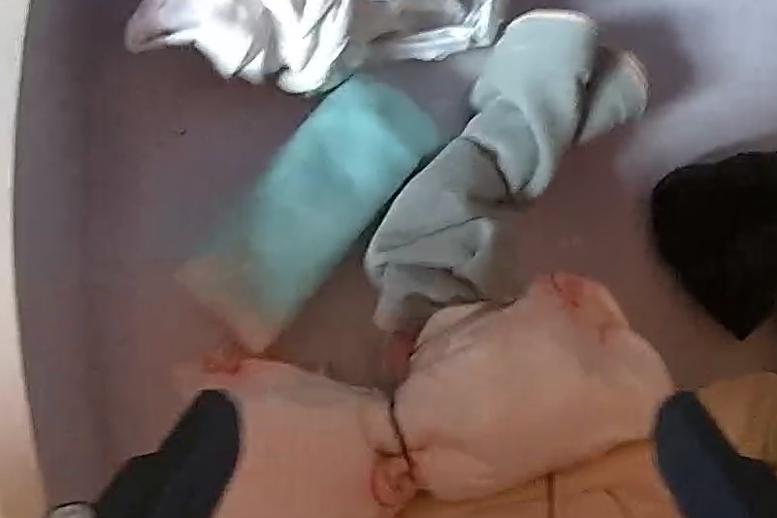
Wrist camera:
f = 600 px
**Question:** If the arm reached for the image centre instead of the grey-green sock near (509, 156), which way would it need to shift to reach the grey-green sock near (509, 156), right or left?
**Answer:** right

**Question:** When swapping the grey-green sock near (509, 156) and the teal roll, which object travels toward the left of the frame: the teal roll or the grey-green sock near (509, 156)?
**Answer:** the grey-green sock

